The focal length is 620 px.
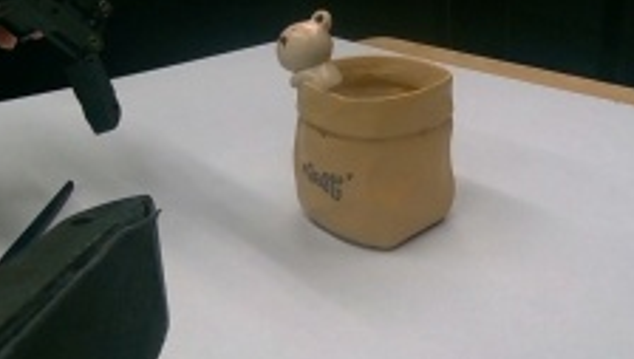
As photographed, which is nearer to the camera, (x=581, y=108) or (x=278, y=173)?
(x=278, y=173)

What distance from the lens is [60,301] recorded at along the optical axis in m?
0.068

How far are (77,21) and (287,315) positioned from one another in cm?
19.6

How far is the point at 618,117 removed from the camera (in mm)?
427

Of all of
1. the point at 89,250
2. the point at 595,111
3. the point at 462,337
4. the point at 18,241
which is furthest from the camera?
the point at 595,111

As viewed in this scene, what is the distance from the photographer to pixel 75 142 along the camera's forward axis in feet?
1.571

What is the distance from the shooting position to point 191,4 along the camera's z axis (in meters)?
1.203

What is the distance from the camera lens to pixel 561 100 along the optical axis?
47.1cm

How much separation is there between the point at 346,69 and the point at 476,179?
105 millimetres

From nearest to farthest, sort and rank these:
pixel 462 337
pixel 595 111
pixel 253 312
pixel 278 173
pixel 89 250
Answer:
pixel 89 250 → pixel 462 337 → pixel 253 312 → pixel 278 173 → pixel 595 111

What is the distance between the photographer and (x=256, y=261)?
0.305 m

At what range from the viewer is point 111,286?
7.7 cm

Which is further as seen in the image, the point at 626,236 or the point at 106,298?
the point at 626,236

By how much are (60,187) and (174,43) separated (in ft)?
2.782

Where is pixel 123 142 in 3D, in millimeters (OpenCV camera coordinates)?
(-139, -27, 471)

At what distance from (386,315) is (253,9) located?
1138mm

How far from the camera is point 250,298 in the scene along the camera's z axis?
0.278 m

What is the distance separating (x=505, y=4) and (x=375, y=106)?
1484 mm

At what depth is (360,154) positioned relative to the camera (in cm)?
28.0

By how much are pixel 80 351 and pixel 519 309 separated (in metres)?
0.212

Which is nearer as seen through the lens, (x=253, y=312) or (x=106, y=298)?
(x=106, y=298)

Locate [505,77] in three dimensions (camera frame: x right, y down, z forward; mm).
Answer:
(188, -101, 593)

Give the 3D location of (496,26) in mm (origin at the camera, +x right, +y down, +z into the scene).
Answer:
(491, -417, 1625)
